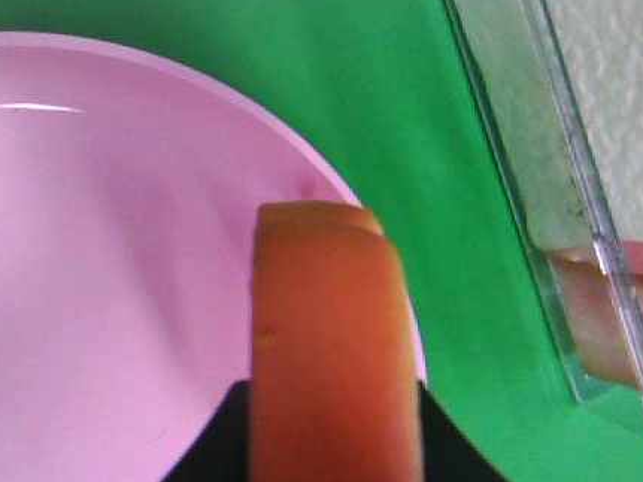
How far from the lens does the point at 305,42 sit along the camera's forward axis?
0.240 metres

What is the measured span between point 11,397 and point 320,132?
0.121m

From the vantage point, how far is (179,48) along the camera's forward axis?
0.224 metres

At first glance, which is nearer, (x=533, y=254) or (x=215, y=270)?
(x=215, y=270)

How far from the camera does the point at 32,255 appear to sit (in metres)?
0.201

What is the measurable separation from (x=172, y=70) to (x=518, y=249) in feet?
0.483

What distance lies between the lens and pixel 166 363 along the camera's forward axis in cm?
21.5

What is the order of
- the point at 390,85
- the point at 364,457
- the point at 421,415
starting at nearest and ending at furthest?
the point at 364,457 < the point at 421,415 < the point at 390,85

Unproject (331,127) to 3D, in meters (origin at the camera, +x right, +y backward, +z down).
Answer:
(0.003, -0.244, -0.038)

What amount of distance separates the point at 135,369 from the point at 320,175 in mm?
77

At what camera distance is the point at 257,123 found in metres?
0.201

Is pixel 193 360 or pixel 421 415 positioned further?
pixel 193 360

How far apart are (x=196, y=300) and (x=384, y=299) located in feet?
0.465

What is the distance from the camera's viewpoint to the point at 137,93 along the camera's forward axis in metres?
0.197

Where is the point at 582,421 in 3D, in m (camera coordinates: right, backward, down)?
(0.101, -0.286, 0.070)

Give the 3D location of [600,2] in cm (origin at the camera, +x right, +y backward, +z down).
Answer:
(7.6, -20.2, -6.5)

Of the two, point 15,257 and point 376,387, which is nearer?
point 376,387

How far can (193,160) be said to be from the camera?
21.2 cm

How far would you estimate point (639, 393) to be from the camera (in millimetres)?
246

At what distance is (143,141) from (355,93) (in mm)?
77

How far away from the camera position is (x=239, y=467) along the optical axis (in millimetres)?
89

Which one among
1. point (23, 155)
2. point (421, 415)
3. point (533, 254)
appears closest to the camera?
point (421, 415)

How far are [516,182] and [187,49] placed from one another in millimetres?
124
